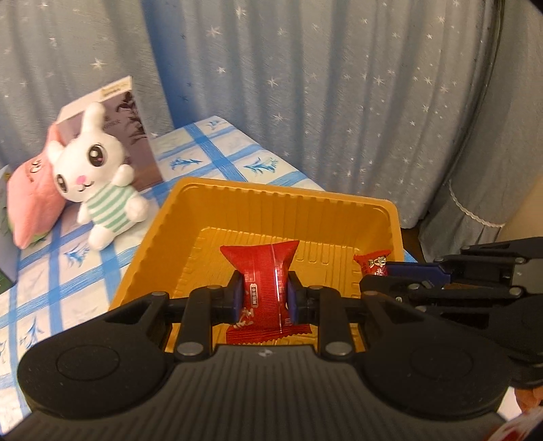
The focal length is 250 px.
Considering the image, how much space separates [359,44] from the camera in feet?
1.877

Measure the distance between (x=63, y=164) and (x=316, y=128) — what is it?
1.994 feet

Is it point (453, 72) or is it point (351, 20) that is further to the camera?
point (453, 72)

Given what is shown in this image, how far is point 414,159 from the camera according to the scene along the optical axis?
96.9 cm

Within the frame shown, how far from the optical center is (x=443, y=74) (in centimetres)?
67.0

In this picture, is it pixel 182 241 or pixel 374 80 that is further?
pixel 374 80

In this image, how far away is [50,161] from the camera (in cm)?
27.8

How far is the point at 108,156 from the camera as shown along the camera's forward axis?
286 millimetres

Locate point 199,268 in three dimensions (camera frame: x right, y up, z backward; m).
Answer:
(-0.082, -0.067, -0.303)

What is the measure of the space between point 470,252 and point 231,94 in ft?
1.974

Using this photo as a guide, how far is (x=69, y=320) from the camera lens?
24.9cm

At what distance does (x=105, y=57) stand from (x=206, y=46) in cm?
23.4

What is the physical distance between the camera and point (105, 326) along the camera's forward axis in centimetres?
6.2

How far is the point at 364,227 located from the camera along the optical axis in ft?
0.961

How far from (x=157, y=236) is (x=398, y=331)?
259 millimetres

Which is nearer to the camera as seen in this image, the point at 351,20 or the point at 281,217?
the point at 281,217

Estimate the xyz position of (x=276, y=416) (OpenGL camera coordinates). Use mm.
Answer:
(2, -40, -39)

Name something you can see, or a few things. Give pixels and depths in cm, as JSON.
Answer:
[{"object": "big snack", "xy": [261, 271], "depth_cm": 13.6}, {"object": "star-print curtain", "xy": [340, 101], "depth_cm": 69.8}]
